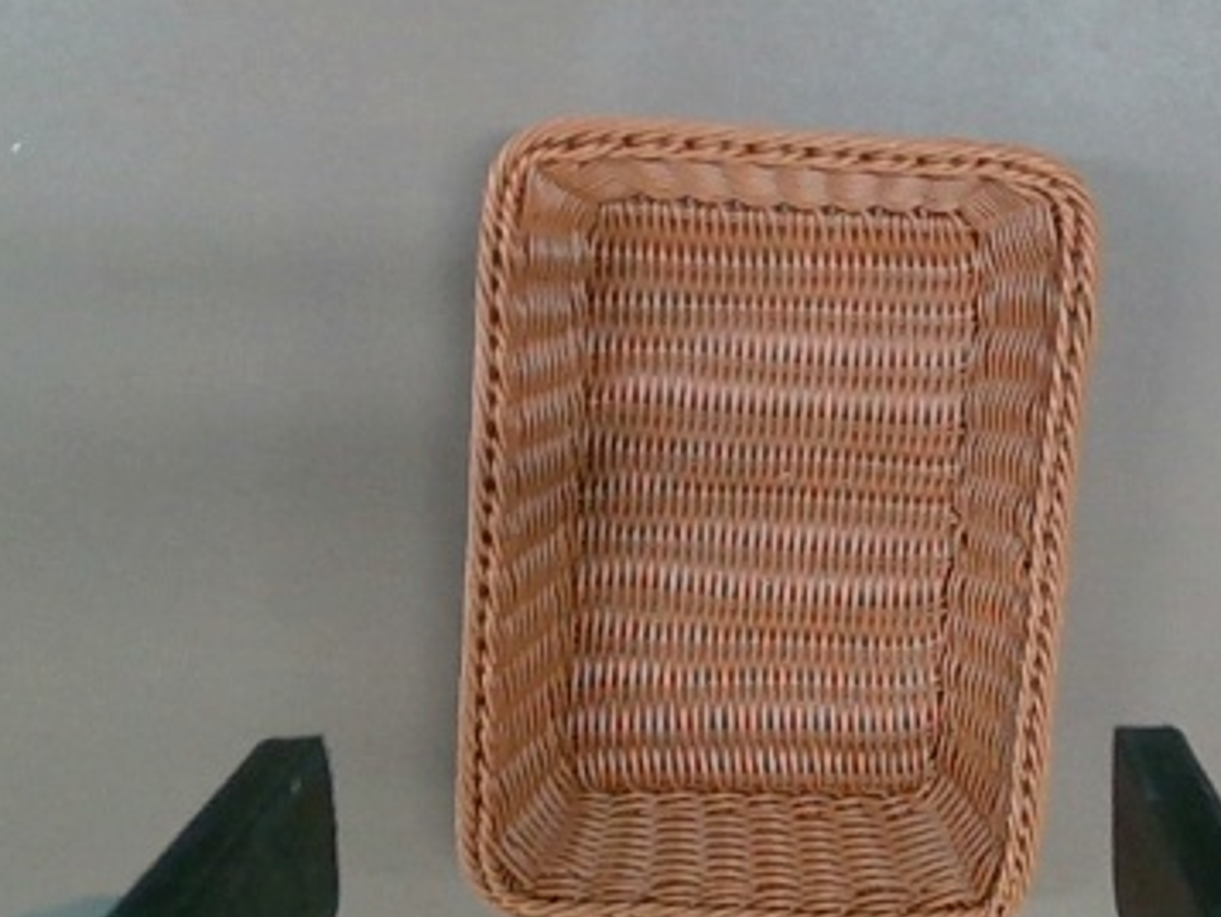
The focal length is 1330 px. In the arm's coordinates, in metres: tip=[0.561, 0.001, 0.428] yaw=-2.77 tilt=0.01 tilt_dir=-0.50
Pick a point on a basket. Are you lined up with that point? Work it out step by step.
Basket: at (784, 360)
Where the gripper would land: (786, 306)
Error right in the image ≈ -0.001 m
Error up in the image ≈ -0.024 m
Image right, in the arm's axes = (cos(yaw), sin(yaw)) = (cos(-2.77), sin(-2.77)) = (-0.932, -0.363)
Image up, in the arm's axes = (-sin(yaw), cos(yaw)) = (0.363, -0.932)
Move = error right · image right + error up · image up = -0.001 · (-0.932, -0.363) + (-0.024) · (0.363, -0.932) = (-0.008, 0.023) m
Goal = tip + move = (0.561, 0.001) + (-0.008, 0.023) = (0.553, 0.024) m
Distance to move = √((-0.008)² + 0.023²) = 0.024 m
Lined up (within 0.02 m)? 0.024 ≥ 0.02, so no
